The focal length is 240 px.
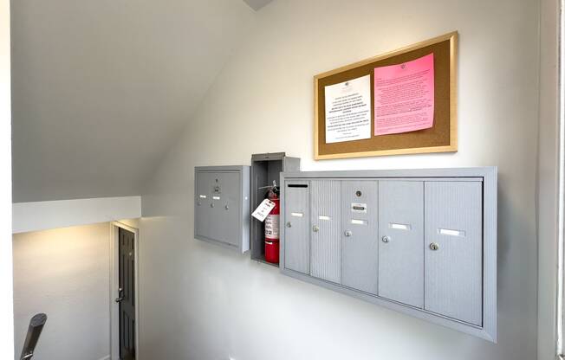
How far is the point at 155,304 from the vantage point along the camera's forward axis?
2346 mm

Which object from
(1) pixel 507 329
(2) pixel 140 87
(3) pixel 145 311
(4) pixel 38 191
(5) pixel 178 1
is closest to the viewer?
(1) pixel 507 329

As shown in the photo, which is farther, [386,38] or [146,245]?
[146,245]

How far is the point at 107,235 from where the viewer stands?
129 inches

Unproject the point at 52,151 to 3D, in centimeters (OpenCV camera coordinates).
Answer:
(-158, -20, 165)

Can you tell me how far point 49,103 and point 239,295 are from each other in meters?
1.62

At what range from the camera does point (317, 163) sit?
45.9 inches

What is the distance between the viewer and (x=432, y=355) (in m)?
0.86

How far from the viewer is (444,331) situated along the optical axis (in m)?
0.84

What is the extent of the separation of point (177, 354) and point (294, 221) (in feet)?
6.26

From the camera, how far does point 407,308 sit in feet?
2.51

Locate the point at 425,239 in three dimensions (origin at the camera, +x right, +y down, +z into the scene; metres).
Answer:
(0.43, 0.18, 0.73)

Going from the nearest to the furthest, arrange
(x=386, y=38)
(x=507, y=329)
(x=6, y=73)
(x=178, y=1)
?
1. (x=6, y=73)
2. (x=507, y=329)
3. (x=386, y=38)
4. (x=178, y=1)

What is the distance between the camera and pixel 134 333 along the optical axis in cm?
284

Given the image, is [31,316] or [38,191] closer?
[38,191]

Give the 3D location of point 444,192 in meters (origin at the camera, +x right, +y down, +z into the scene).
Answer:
(0.47, 0.04, 0.70)

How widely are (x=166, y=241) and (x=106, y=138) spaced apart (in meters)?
1.02

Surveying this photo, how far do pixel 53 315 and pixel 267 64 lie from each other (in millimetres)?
3716

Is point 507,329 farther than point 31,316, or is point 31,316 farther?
point 31,316

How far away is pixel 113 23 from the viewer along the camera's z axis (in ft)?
4.05

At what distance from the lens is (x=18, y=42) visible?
1115 mm

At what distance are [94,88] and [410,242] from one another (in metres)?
1.85

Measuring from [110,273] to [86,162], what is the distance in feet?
7.00
